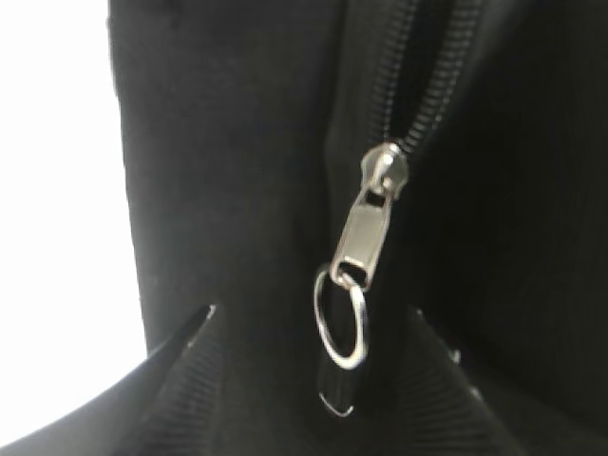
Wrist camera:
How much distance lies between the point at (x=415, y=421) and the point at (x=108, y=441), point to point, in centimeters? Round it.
about 7 cm

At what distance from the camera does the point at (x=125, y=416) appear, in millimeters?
about 71 mm

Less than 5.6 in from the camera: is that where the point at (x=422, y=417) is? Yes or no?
yes

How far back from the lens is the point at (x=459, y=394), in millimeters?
about 80 mm

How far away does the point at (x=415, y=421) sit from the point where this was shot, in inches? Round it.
about 4 in

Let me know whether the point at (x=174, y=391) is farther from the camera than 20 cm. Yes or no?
no

